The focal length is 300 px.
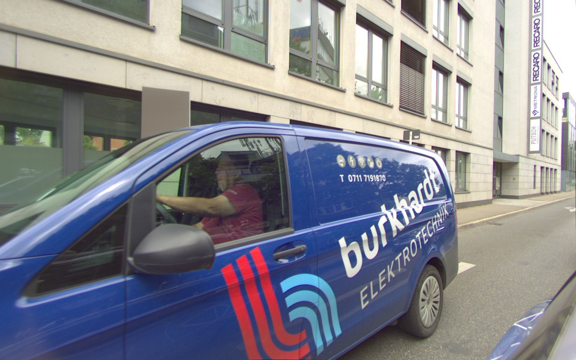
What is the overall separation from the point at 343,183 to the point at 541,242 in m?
8.02

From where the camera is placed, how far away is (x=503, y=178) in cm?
2351

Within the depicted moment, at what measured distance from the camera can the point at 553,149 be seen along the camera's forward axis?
1236 inches

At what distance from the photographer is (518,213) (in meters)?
13.4

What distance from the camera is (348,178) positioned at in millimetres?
2026

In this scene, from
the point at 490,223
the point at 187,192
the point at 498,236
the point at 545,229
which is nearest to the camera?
the point at 187,192

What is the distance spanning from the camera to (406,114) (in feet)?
36.6

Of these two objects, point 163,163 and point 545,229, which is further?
point 545,229

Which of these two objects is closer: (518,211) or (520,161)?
(518,211)

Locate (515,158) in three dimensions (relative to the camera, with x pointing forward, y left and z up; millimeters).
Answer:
(21374, -16605, 1265)

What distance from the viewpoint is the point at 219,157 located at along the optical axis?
1.58m

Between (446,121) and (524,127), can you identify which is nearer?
(446,121)

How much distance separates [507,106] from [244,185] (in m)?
28.4

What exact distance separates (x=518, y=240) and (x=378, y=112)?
5.13 meters

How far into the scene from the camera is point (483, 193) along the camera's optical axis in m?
16.9

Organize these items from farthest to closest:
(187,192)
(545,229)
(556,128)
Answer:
(556,128)
(545,229)
(187,192)

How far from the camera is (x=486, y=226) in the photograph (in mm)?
9830

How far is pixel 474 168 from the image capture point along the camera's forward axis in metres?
15.9

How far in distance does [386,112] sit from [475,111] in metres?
9.01

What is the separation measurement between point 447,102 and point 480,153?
14.3 ft

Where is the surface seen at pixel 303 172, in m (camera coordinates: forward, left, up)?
(1.93, -0.13, 0.02)

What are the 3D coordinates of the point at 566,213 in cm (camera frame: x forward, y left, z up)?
(1384, -1312, -163)

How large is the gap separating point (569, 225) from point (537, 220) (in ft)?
3.78
